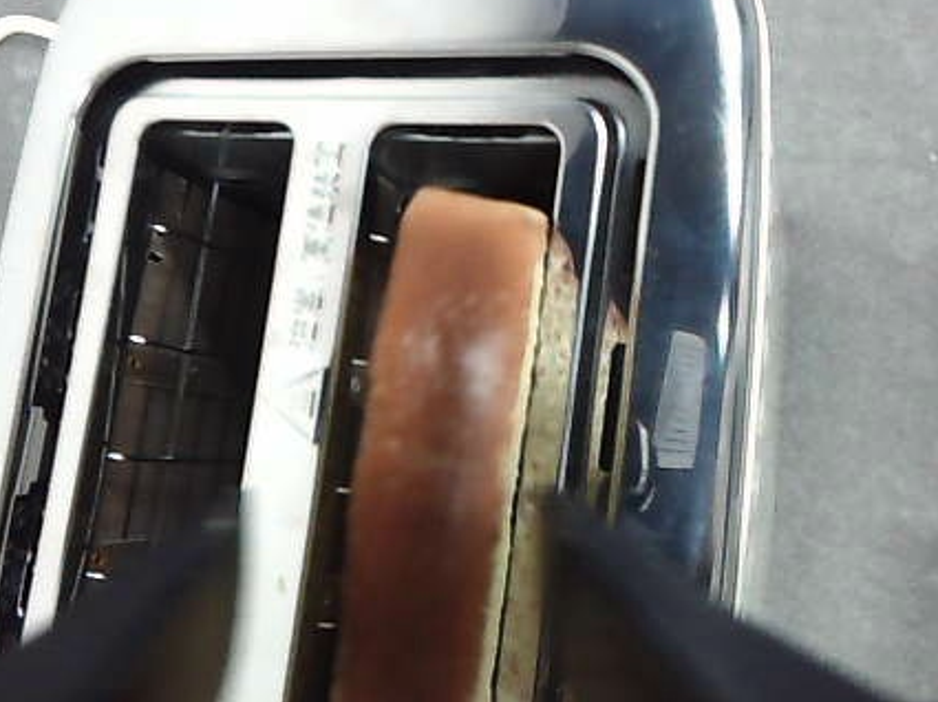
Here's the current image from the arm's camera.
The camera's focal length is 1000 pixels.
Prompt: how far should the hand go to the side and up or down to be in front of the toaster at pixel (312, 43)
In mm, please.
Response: left: 17 millimeters, then up: 53 millimeters

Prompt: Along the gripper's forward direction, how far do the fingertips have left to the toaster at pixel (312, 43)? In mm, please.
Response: around 97 millimeters

